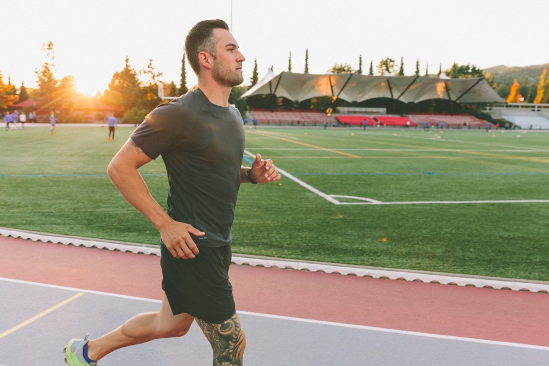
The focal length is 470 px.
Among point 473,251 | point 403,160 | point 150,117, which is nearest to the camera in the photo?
point 150,117

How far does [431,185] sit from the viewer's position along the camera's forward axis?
1362 cm

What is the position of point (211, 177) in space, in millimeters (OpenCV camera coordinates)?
(-332, -30, 2467)

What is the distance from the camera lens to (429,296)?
5.08m

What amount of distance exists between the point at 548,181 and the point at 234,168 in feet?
50.3

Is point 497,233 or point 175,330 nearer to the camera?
point 175,330

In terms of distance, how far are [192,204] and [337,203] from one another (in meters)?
8.18

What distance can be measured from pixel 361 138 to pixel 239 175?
3873 cm

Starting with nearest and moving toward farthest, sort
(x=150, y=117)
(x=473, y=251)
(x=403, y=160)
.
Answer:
(x=150, y=117) → (x=473, y=251) → (x=403, y=160)

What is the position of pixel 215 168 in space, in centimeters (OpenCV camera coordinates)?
(-31, -8, 246)

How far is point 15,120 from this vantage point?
45820 millimetres

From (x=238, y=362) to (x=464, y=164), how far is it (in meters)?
19.3

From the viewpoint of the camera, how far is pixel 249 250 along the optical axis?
6.63 metres

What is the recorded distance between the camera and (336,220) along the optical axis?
8759 mm

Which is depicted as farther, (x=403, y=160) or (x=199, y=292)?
(x=403, y=160)

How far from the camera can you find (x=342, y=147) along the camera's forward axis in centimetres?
2862

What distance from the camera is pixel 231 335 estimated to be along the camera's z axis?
99.6 inches

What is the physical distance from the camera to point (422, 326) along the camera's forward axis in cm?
436

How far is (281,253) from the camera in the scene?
653 centimetres

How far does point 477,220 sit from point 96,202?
7.65 metres

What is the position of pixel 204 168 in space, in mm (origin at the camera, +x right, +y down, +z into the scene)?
(-367, -78, 2437)

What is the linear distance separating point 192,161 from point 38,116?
79412 millimetres
